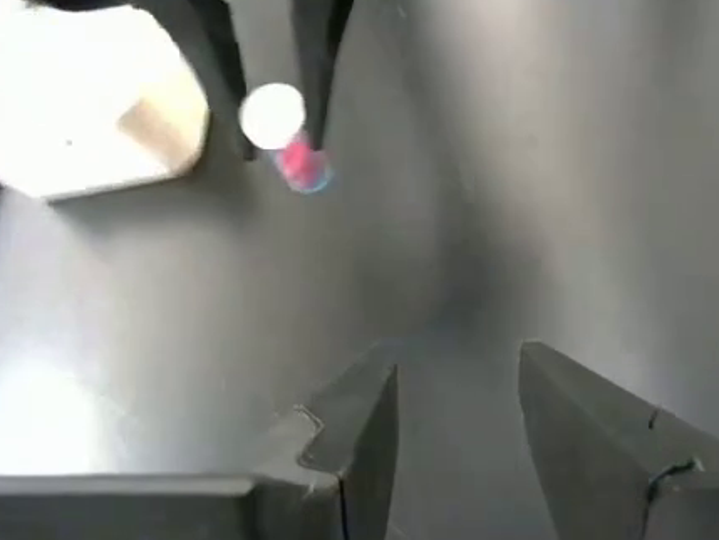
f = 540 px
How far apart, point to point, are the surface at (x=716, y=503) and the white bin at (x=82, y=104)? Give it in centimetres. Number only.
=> 51.2
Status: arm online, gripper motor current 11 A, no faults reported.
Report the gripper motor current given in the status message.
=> The gripper motor current is 11 A.
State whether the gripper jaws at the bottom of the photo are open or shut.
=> Open
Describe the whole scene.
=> A smooth grey surface fills most of the view, with a bright glare at the left. Near the top, dark fingers are around a small item with a round white top and pink and blue colouring, next to a white angular container. Two dark gripper jaws reach in from the bottom edge.
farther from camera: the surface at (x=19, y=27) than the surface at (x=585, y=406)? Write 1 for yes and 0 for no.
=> 1
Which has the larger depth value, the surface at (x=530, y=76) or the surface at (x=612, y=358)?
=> surface at (x=530, y=76)
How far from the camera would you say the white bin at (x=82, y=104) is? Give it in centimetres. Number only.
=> 46.1
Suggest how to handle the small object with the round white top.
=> Grip it gently by its sides.
